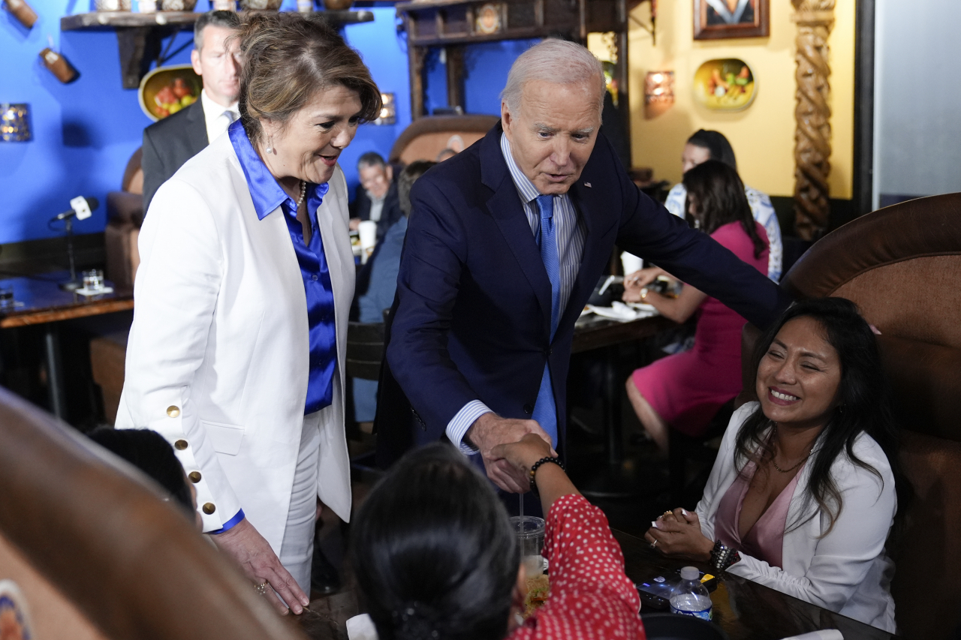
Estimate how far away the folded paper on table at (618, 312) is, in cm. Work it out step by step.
Edge pixels: (586, 306), (659, 313)
Physical span across the line of sight ~ 29.6 cm
Span in the image = sqrt((659 - 586)**2 + (313 - 306)**2) = 73 px
Focal length ~ 920 px
Distance = focal length * physical span / span in the image = 920 * 29.6 / 73 = 373.0 cm
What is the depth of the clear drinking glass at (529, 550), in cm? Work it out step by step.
Edge pixels: (523, 515), (539, 574)
Physical span across the line of sight ~ 9.4 cm
Span in the image = sqrt((539 - 523)**2 + (574 - 515)**2) = 61 px
Distance = focal length * physical span / span in the image = 920 * 9.4 / 61 = 141.8 cm
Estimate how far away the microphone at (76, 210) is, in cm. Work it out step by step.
Edge pixels: (54, 218), (97, 201)
Physical span across the line of sight ~ 22.8 cm
Span in the image = sqrt((97 - 54)**2 + (218 - 201)**2) = 46 px
Distance = focal length * physical span / span in the image = 920 * 22.8 / 46 = 456.0 cm
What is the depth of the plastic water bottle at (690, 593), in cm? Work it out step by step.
Edge pixels: (690, 566), (690, 615)
Physical span across the line of sight ~ 7.5 cm
Span in the image = 615 - 566 = 49 px
Distance = focal length * physical span / span in the image = 920 * 7.5 / 49 = 140.8 cm
